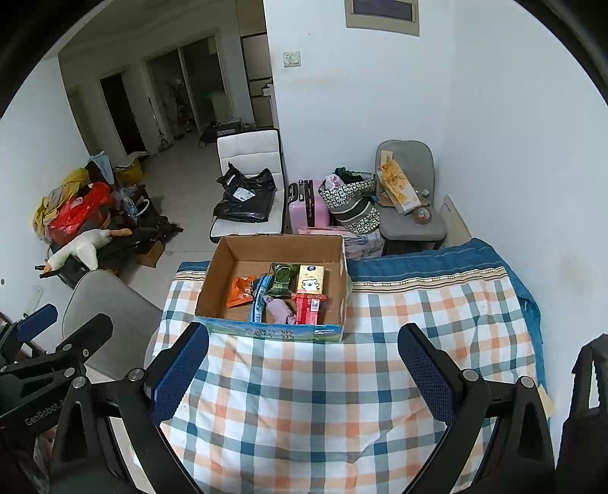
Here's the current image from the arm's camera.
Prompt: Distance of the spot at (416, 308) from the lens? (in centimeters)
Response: 54.4 cm.

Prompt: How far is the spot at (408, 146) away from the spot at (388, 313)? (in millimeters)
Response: 1057 mm.

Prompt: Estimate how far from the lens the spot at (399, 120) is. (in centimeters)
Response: 105.5 cm.

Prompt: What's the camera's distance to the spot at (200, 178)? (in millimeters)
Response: 2544 mm.

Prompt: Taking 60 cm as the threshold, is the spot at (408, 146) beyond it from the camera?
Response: Yep.

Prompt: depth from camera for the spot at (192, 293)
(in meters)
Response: 0.625 m.

